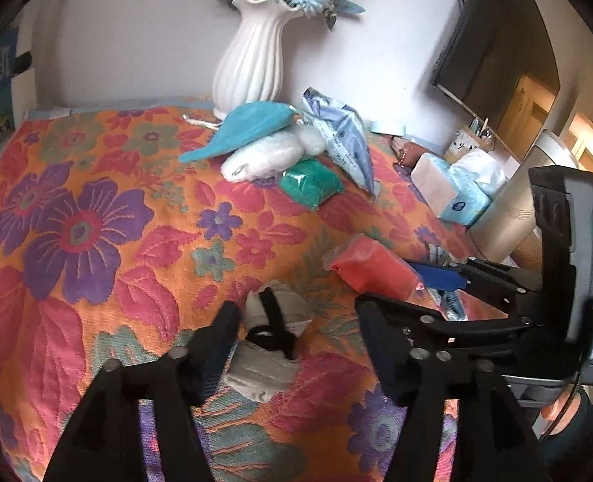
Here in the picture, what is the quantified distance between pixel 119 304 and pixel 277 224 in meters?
0.12

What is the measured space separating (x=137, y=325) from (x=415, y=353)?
127mm

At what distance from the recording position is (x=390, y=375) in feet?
0.22

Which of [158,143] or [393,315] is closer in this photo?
[393,315]

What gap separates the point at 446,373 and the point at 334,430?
7.0 centimetres

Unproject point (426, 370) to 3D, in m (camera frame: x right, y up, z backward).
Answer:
(0.042, -0.041, -0.061)

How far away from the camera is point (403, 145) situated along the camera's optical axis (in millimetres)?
332

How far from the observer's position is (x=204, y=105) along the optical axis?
0.28 metres

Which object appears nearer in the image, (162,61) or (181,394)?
(181,394)

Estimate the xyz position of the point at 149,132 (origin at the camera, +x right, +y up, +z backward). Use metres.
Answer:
(-0.160, 0.119, -0.209)

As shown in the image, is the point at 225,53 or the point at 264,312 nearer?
the point at 264,312

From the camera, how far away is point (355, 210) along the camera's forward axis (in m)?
0.22

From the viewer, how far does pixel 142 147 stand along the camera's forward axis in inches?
7.47

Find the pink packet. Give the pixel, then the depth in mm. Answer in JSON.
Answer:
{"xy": [370, 268], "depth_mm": 150}

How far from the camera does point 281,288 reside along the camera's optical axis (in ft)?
0.45

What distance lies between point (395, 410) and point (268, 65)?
33.5cm

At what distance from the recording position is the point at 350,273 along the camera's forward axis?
0.15 m

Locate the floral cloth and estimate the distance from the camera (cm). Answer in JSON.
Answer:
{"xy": [103, 236], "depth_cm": 12.1}

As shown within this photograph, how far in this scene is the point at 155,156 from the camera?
0.19 meters
